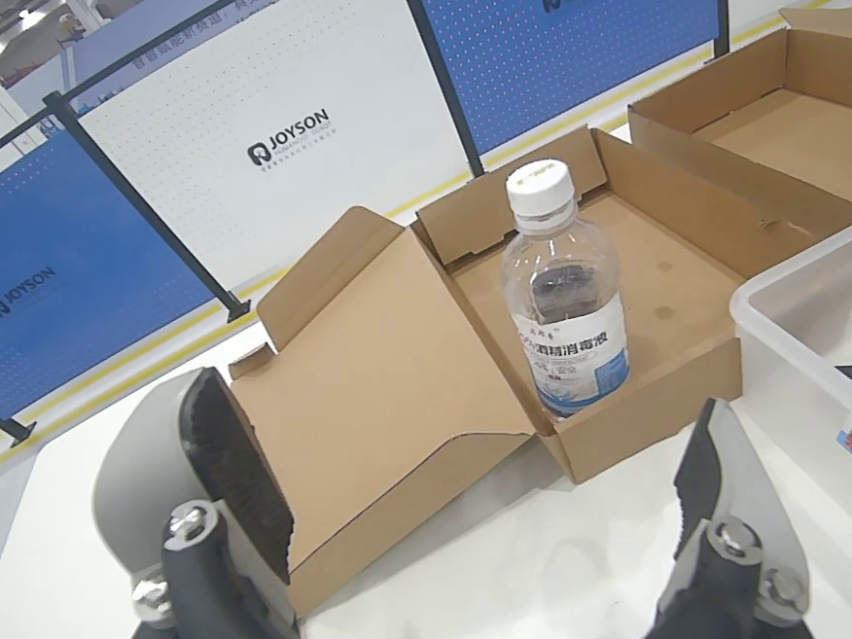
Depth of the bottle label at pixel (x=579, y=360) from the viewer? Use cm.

Around 26.8 cm.

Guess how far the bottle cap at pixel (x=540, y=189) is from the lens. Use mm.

Around 210 mm.

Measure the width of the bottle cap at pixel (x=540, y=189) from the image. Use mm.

Around 30 mm.

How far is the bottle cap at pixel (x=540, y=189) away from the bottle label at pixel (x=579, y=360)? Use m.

Around 0.101 m.

